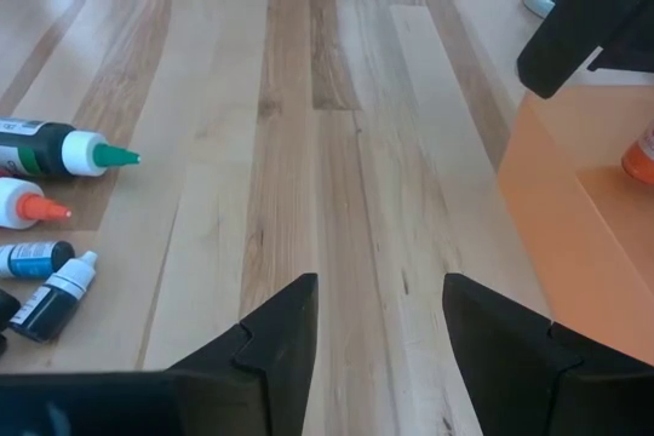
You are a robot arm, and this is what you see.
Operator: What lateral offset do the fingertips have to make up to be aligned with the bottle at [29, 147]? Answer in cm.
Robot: left by 19.4 cm
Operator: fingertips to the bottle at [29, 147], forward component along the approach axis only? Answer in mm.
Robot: 132 mm
